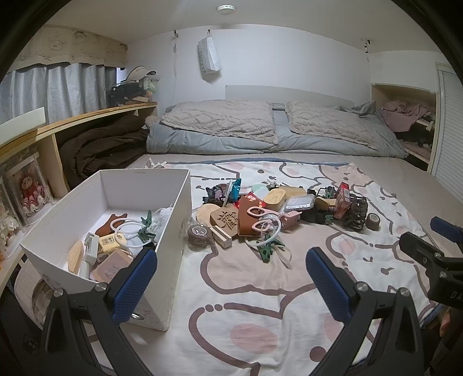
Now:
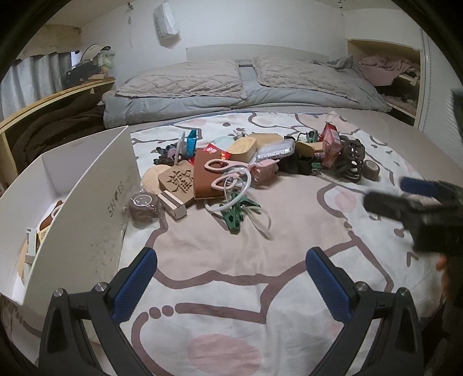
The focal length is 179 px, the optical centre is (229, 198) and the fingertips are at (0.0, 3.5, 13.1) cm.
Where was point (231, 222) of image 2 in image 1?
[264, 255]
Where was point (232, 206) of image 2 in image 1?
[266, 244]
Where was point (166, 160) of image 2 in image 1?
[215, 201]
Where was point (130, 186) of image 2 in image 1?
[187, 218]
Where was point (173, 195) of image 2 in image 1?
[223, 230]
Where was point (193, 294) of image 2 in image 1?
[236, 298]
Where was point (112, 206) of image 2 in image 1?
[180, 232]
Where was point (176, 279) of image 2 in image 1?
[224, 288]
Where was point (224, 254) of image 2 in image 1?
[258, 275]
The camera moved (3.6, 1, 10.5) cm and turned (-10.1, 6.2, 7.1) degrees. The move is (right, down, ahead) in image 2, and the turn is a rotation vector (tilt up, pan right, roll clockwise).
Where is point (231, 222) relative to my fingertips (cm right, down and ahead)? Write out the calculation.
Match in image 1: (264, 255)
Lens distortion: too large to triangulate
Depth by eye: about 22.7 cm
Right of the camera = (x - centre x) * depth / focal length = (231 - 229) * 22.7 / 179 = 0.3 cm
Down from the camera = (y - centre y) * depth / focal length = (222 - 198) * 22.7 / 179 = 3.0 cm
Offset = (right, down, depth) - fingertips = (0.3, 3.0, 22.7) - (0.0, 3.5, 13.1) = (0.3, -0.5, 9.6) cm
Between the fingers? no
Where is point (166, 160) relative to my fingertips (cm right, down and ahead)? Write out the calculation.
Match in image 1: (215, 201)
Lens distortion: too large to triangulate
Depth by eye: about 32.0 cm
Right of the camera: about -12.1 cm
Down from the camera: about -7.2 cm
Offset = (right, down, depth) - fingertips = (-12.1, -7.2, 32.0) - (0.0, 3.5, 13.1) = (-12.1, -10.7, 18.9) cm
Between the fingers? no
